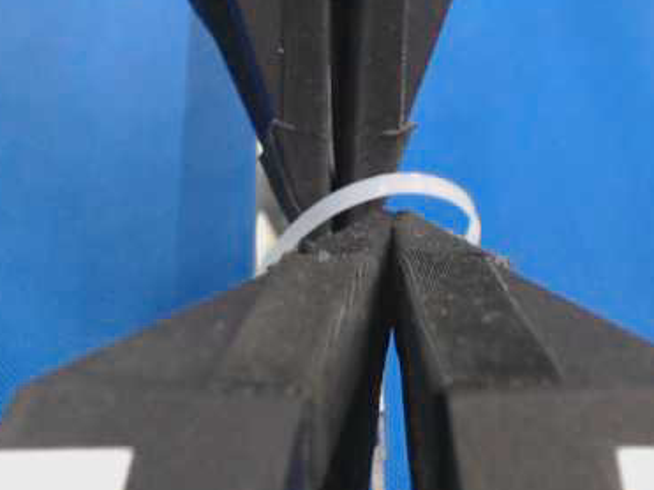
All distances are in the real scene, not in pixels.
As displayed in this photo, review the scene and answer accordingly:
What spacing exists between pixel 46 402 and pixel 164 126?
262 millimetres

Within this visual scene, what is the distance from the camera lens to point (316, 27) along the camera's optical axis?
212 millimetres

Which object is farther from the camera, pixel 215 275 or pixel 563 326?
pixel 215 275

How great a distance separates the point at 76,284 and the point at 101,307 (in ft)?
0.033

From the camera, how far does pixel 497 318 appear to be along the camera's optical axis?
0.097m

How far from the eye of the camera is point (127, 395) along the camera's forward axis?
7.6 cm

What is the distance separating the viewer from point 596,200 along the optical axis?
32.0 centimetres

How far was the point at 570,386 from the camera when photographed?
7.6cm

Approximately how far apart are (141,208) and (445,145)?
9.0 cm

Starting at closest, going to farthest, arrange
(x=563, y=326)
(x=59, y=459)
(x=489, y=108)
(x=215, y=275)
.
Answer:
1. (x=59, y=459)
2. (x=563, y=326)
3. (x=215, y=275)
4. (x=489, y=108)

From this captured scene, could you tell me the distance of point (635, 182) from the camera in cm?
32.4

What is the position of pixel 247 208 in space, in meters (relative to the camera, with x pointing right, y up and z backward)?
(-0.022, 0.010, -0.315)

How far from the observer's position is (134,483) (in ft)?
0.222

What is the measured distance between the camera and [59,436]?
2.84 inches

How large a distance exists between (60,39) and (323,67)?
16.3cm

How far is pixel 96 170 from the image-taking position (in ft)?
1.055

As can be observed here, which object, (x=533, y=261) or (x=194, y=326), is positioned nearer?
(x=194, y=326)

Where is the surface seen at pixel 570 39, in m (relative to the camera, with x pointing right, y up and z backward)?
(0.079, 0.067, -0.358)

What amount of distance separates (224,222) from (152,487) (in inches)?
9.66

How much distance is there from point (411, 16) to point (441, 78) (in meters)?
0.132

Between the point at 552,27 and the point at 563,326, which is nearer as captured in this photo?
the point at 563,326

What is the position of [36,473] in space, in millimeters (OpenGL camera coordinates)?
(-17, -14, -69)

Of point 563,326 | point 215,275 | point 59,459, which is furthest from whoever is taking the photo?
point 215,275
